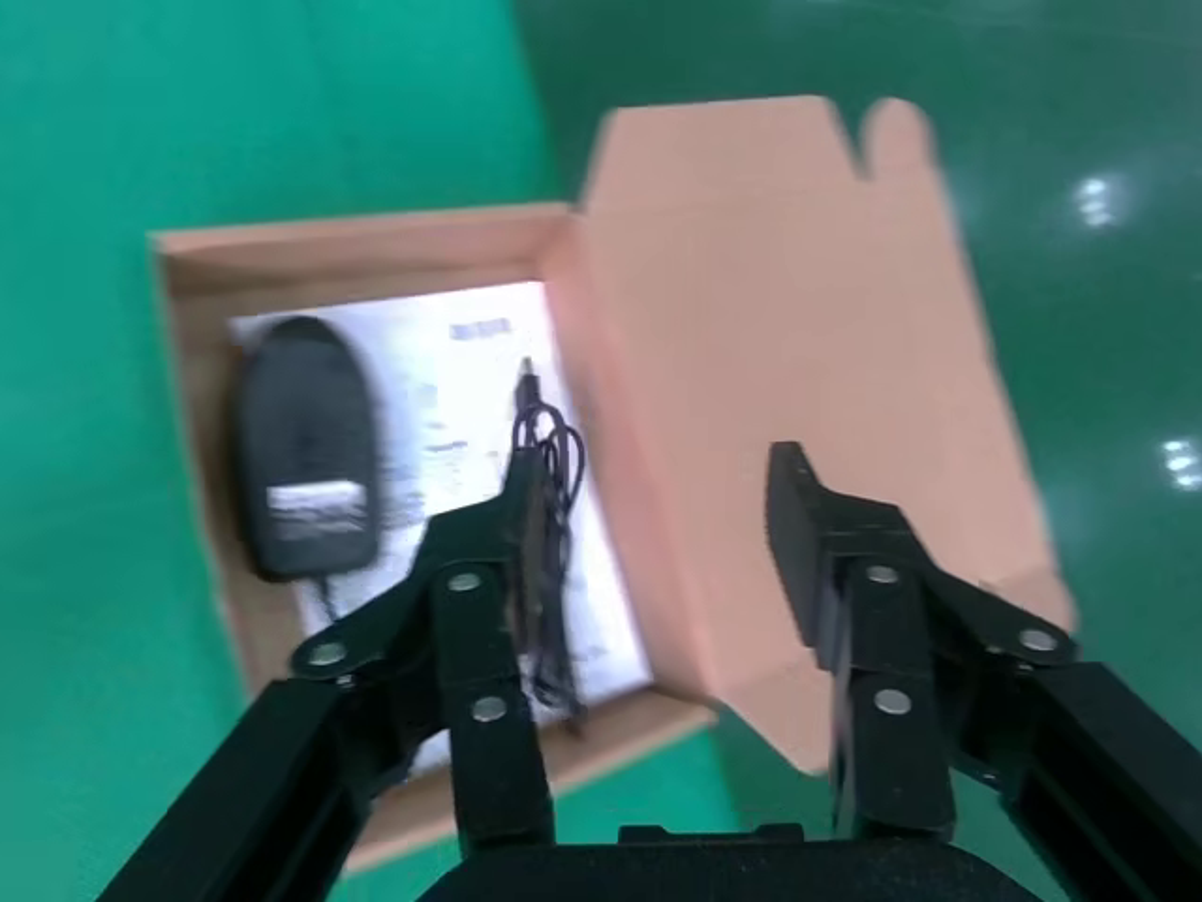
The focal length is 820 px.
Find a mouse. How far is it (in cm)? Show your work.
Location: (305, 450)
Opposite edges: (290, 318), (321, 602)
Size in the image = sqrt((321 - 290)^2 + (602 - 318)^2) = 286 px
Physical size ≈ 11.9 cm
Depth = focal length * physical size / size in the image = 820 * 11.9 / 286 = 34.1 cm
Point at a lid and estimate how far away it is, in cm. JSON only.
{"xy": [784, 339], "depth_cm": 42.5}
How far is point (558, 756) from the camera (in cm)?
35.5
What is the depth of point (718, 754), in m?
0.433
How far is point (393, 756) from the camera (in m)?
0.109
